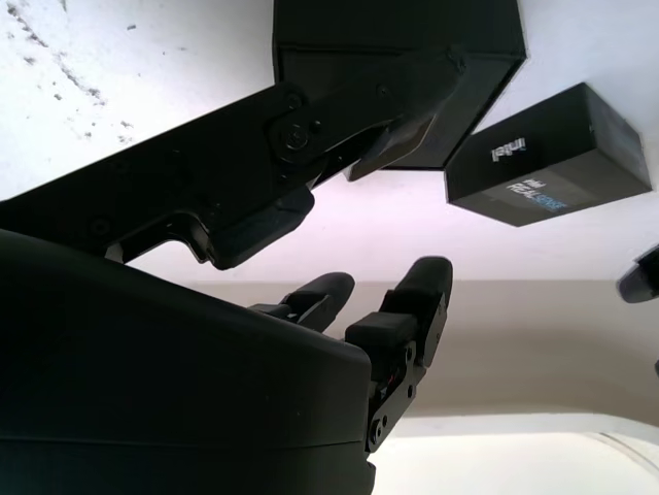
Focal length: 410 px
What's the grasp width for the box at <563, 157>?
a: 64 mm
b: 35 mm
c: 117 mm
-> c: 117 mm
